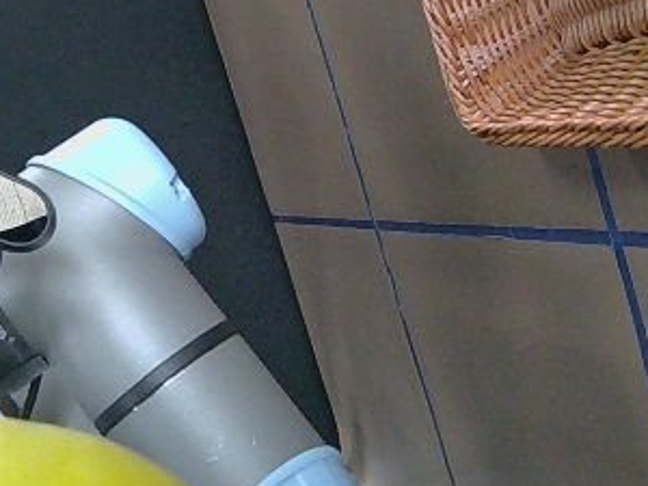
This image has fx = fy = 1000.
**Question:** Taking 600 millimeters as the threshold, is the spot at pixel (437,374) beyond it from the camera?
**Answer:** yes

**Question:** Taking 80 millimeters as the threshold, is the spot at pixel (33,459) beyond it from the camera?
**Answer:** yes

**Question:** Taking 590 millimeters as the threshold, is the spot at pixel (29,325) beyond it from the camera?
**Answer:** no

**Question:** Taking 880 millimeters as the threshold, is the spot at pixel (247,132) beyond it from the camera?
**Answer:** yes

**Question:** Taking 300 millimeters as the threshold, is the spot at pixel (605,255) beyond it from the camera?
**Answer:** yes

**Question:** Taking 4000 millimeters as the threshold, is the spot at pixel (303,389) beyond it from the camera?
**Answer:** no

